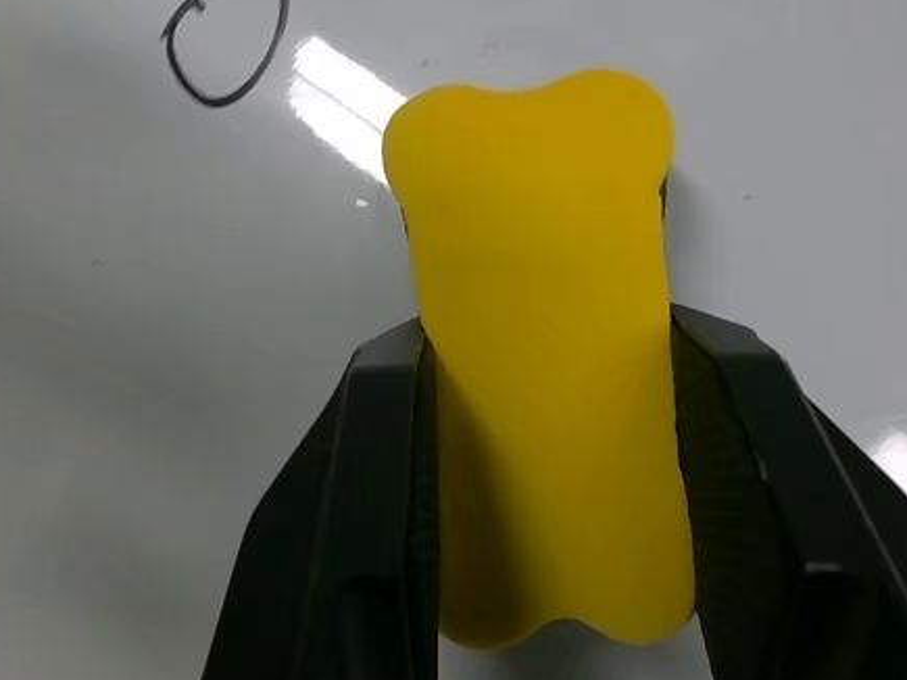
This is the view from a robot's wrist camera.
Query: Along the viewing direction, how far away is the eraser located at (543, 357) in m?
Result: 0.089
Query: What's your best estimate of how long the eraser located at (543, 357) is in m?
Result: 0.060
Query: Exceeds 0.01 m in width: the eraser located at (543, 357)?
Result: yes
